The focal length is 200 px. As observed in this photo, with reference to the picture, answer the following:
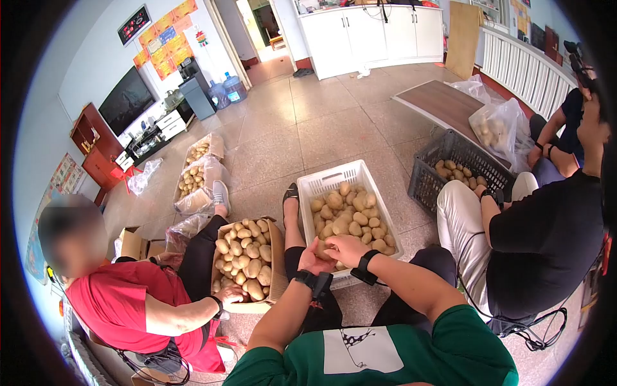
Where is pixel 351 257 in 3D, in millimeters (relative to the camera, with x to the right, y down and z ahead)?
(86, 163, 441)

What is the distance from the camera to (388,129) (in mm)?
1452

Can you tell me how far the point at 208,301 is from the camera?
53.7 cm

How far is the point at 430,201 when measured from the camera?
0.885 metres

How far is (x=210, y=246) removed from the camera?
0.797 m

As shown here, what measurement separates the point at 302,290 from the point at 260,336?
15.7 centimetres

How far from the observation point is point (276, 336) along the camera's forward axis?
0.344 meters

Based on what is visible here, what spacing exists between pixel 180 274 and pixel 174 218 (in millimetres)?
1170

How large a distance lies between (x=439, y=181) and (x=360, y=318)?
0.695 metres

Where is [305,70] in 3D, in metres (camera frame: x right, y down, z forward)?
(-0.168, -1.952, 2.881)

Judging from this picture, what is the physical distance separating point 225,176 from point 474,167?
1.730m

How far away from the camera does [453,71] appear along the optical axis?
2.267 metres

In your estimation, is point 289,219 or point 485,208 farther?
point 289,219

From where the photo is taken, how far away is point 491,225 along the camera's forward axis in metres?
0.358

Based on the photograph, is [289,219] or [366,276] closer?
[366,276]

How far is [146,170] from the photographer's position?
2.306m

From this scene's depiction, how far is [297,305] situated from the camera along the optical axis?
0.400 meters

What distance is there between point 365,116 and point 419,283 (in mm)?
1574

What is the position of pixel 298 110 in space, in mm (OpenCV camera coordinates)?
(-184, -844, 2044)

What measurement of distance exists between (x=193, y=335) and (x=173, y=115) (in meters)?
3.489
